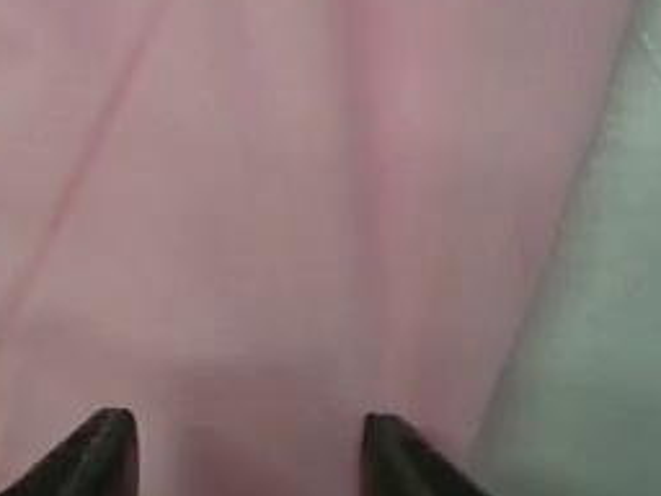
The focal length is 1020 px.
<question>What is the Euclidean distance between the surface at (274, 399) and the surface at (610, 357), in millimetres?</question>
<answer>57 millimetres or so.</answer>
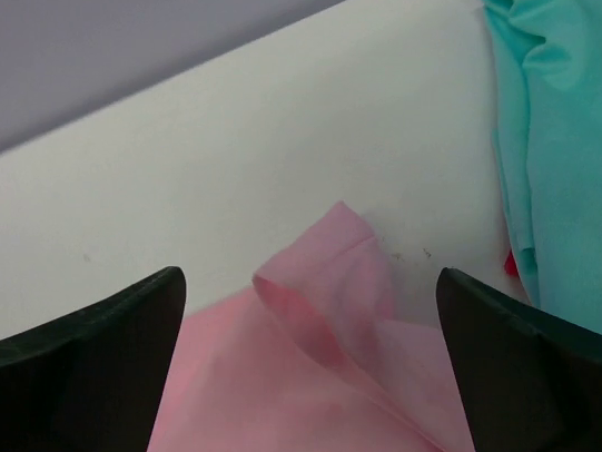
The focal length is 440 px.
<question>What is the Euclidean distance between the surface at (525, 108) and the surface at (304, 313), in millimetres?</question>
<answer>155 millimetres or so.</answer>
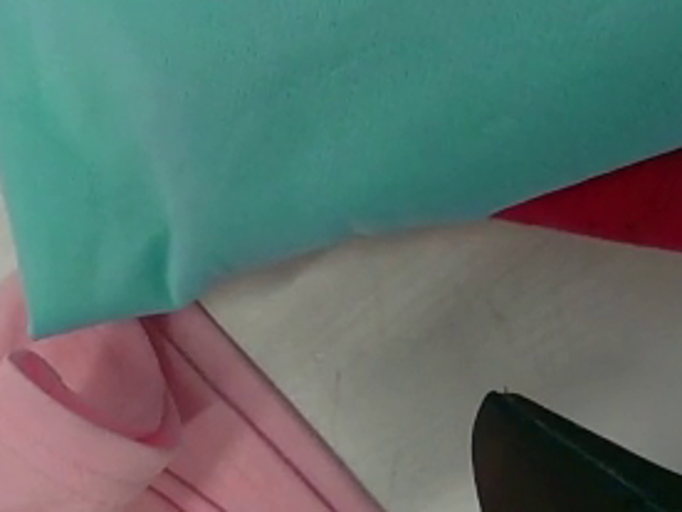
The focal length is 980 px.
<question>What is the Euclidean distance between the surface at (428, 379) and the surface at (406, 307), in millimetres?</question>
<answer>18 millimetres or so.</answer>
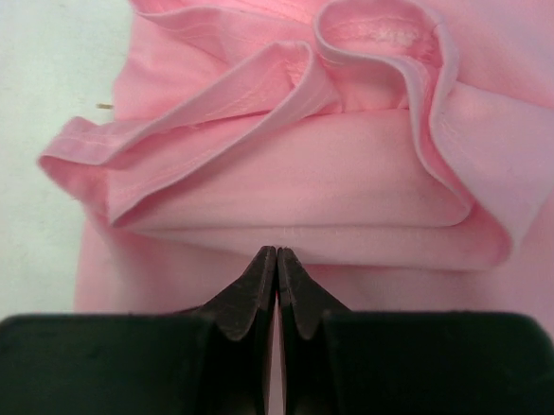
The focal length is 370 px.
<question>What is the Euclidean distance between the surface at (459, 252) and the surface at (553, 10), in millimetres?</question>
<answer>113 millimetres or so.</answer>
